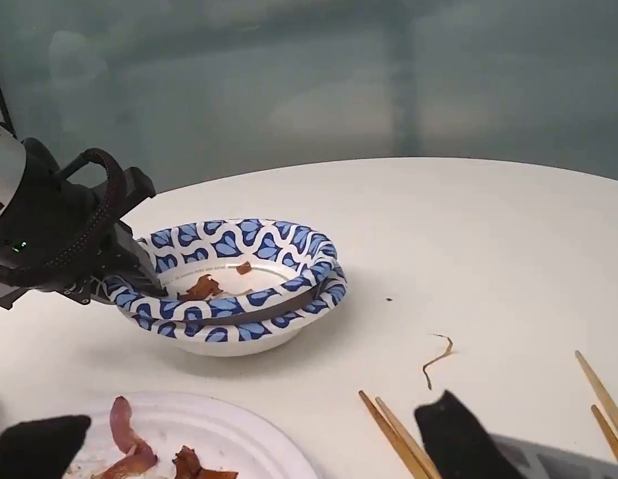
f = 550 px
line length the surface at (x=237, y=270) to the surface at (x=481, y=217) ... 10 inches
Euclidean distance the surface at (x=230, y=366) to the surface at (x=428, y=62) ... 24 inches
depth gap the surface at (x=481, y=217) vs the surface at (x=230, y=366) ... 7 inches
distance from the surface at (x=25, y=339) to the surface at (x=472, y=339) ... 15 inches
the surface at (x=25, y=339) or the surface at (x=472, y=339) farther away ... the surface at (x=25, y=339)
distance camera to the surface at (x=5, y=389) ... 16 inches
